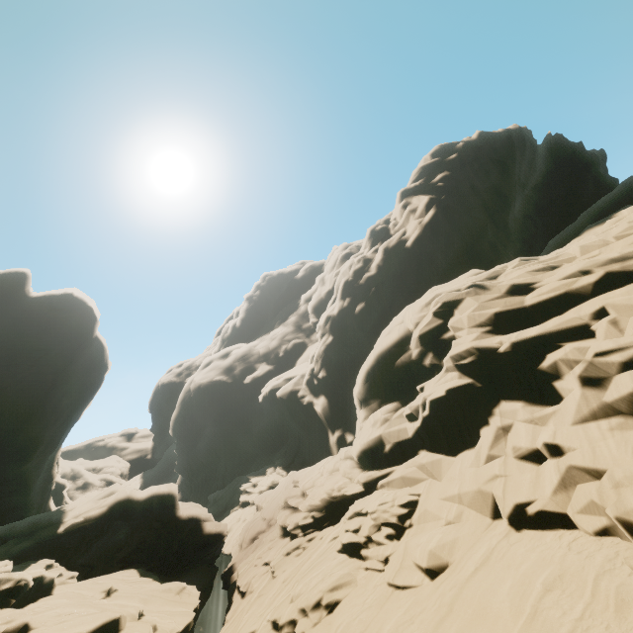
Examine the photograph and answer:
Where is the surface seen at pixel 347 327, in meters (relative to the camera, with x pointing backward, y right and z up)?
(-43.25, 4.26, -1.55)

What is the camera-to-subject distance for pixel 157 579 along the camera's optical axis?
17594mm

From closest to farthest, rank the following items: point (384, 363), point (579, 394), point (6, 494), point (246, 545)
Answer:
1. point (579, 394)
2. point (384, 363)
3. point (246, 545)
4. point (6, 494)

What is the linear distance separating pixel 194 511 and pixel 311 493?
8920mm

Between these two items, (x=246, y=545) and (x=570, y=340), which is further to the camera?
(x=246, y=545)

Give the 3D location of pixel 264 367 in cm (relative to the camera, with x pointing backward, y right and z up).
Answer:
(-6450, -1058, -1038)

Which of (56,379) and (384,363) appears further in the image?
(56,379)

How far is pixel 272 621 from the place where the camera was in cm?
1400

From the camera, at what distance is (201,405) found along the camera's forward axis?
223 ft

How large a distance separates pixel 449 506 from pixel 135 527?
20237 millimetres

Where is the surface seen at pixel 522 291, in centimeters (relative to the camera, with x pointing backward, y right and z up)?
(-1603, 1045, 128)

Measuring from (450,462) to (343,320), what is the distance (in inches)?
1171

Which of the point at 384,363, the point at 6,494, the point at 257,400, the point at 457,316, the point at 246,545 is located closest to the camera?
the point at 457,316

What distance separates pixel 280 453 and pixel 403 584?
38836 millimetres

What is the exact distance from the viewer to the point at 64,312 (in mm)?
31578

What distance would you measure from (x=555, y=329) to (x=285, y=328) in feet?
206

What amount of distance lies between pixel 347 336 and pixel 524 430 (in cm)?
3156

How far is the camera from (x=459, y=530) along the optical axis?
12.0 metres

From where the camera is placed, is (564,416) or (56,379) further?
(56,379)

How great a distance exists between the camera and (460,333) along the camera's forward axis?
56.0 feet

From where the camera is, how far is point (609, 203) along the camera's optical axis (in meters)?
27.7

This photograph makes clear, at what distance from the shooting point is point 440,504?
13.9 metres

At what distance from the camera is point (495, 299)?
54.3 feet
